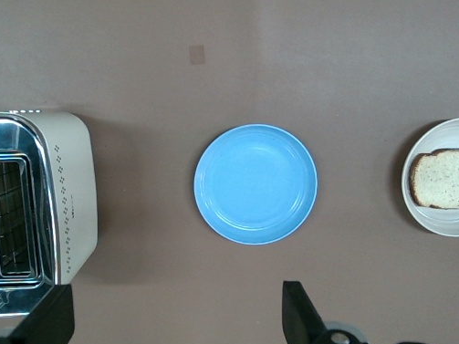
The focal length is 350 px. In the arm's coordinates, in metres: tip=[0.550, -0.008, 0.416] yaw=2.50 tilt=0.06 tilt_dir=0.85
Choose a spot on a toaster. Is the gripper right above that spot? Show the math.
Toaster: pixel (28, 157)
Where the gripper would land: (197, 156)
Offset right in the image ≈ -0.189 m
Offset up in the image ≈ 0.029 m
Image right, in the arm's axes = (cos(yaw), sin(yaw)) = (cos(2.50), sin(2.50)) = (-0.801, 0.598)
Image up, in the arm's axes = (-sin(yaw), cos(yaw)) = (-0.598, -0.801)
Move = offset right · image right + offset up · image up = -0.189 · (-0.801, 0.598) + 0.029 · (-0.598, -0.801) = (0.134, -0.136) m
Target = tip + move = (0.550, -0.008) + (0.134, -0.136) = (0.684, -0.144) m
Length of the move = √(0.134² + (-0.136)²) = 0.191 m
Lined up (within 0.02 m)? 0.191 ≥ 0.02, so no
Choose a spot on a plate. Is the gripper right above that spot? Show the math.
Plate: pixel (255, 180)
Where the gripper would land: (197, 156)
Offset right in the image ≈ 0.095 m
Offset up in the image ≈ -0.042 m
Image right, in the arm's axes = (cos(yaw), sin(yaw)) = (cos(2.50), sin(2.50)) = (-0.801, 0.598)
Image up, in the arm's axes = (-sin(yaw), cos(yaw)) = (-0.598, -0.801)
Move = offset right · image right + offset up · image up = 0.095 · (-0.801, 0.598) + (-0.042) · (-0.598, -0.801) = (-0.051, 0.090) m
Target = tip + move = (0.550, -0.008) + (-0.051, 0.090) = (0.499, 0.082) m
Length of the move = √((-0.051)² + 0.090²) = 0.103 m
Lined up (within 0.02 m)? 0.103 ≥ 0.02, so no
